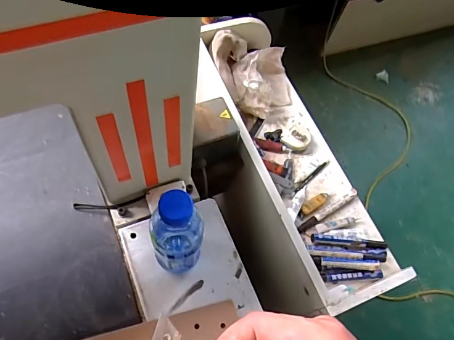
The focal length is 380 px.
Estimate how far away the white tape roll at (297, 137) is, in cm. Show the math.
Opposite edges: (283, 130), (307, 146)
Real span parallel to the image plane ~ 6.8 cm
Apparent span = sqrt((307 - 283)**2 + (146 - 130)**2) = 29 px
Distance from the camera = focal length * real span / apparent span = 380 * 6.8 / 29 = 89.1 cm
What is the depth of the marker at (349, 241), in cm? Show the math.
Opposite edges: (310, 237), (387, 247)
Real span parallel to the image plane ~ 15.9 cm
Apparent span = sqrt((387 - 310)**2 + (247 - 237)**2) = 78 px
Distance from the camera = focal length * real span / apparent span = 380 * 15.9 / 78 = 77.5 cm
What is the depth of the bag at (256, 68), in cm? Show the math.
Opposite edges: (216, 33), (291, 104)
Real span parallel to the image plane ~ 24.5 cm
Apparent span = sqrt((291 - 216)**2 + (104 - 33)**2) = 103 px
Distance from the camera = focal length * real span / apparent span = 380 * 24.5 / 103 = 90.4 cm
